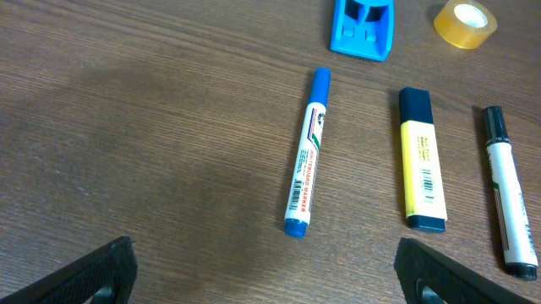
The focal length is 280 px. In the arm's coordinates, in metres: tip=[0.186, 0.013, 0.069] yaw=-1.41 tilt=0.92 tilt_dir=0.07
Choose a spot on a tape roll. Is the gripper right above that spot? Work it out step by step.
Tape roll: at (465, 24)
Where the gripper would land: (251, 269)
Error right in the picture ≈ 0.203 m
Error up in the picture ≈ 0.226 m
Picture right, in the arm's axes = (cos(yaw), sin(yaw)) = (cos(-1.41), sin(-1.41)) = (0.160, -0.987)
Picture up, in the arm's axes = (-sin(yaw), cos(yaw)) = (0.987, 0.160)
Move = error right × picture right + error up × picture up = 0.203 × (0.160, -0.987) + 0.226 × (0.987, 0.160) = (0.256, -0.164) m
Target = tip + move = (0.186, 0.013) + (0.256, -0.164) = (0.442, -0.151) m
Length of the move = √(0.256² + (-0.164)²) = 0.304 m
Lined up (within 0.02 m)? 0.304 ≥ 0.02, so no
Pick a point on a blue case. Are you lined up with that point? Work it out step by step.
Blue case: at (363, 24)
Where the gripper would land: (251, 269)
Error right in the picture ≈ 0.101 m
Error up in the picture ≈ 0.223 m
Picture right, in the arm's axes = (cos(yaw), sin(yaw)) = (cos(-1.41), sin(-1.41)) = (0.160, -0.987)
Picture up, in the arm's axes = (-sin(yaw), cos(yaw)) = (0.987, 0.160)
Move = error right × picture right + error up × picture up = 0.101 × (0.160, -0.987) + 0.223 × (0.987, 0.160) = (0.236, -0.064) m
Target = tip + move = (0.186, 0.013) + (0.236, -0.064) = (0.422, -0.051) m
Length of the move = √(0.236² + (-0.064)²) = 0.245 m
Lined up (within 0.02 m)? 0.245 ≥ 0.02, so no
